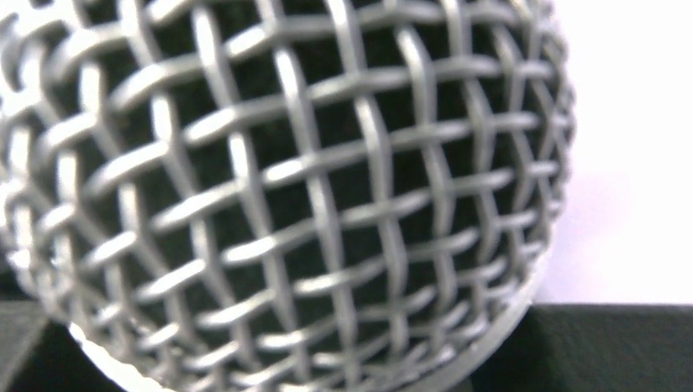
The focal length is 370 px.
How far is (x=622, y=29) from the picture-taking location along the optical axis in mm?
333

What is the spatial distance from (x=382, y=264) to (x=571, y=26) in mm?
457

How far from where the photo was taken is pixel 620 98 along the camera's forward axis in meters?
0.350

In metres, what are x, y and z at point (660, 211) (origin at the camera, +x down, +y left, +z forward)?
(0.014, -0.296, 0.333)

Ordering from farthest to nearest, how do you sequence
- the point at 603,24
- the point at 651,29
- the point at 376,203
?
1. the point at 603,24
2. the point at 651,29
3. the point at 376,203

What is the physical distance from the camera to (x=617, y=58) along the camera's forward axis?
34.4 cm

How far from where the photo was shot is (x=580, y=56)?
38.5 cm

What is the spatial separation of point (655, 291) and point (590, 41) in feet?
0.866

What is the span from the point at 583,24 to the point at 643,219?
20.9 centimetres

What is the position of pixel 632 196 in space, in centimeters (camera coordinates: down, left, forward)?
(0.1, -29.0, 35.9)

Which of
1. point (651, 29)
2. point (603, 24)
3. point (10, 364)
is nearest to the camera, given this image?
point (10, 364)

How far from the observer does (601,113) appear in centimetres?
37.3

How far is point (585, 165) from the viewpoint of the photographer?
1.349 ft

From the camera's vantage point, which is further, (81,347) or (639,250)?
(639,250)

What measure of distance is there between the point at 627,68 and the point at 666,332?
40.9 cm

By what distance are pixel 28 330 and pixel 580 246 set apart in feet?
1.730

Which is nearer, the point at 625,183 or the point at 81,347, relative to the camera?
the point at 81,347

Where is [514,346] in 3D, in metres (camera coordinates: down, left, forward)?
(0.015, -0.016, 0.035)

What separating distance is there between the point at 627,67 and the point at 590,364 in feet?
1.365

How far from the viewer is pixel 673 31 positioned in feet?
0.952

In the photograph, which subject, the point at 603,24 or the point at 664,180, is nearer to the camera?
the point at 664,180

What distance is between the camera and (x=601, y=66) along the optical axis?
0.362m

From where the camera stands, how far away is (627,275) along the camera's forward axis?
385 mm
